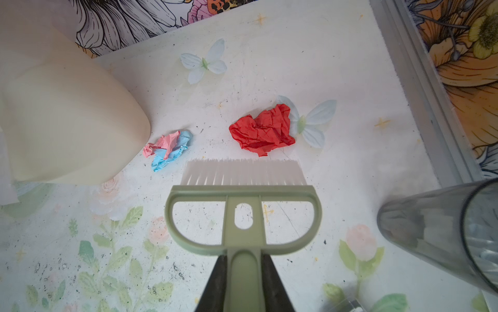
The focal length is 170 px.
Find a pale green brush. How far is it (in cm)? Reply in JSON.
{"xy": [236, 182], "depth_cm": 10.9}
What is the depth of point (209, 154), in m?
0.330
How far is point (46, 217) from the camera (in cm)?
37.9
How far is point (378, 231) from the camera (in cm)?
25.1
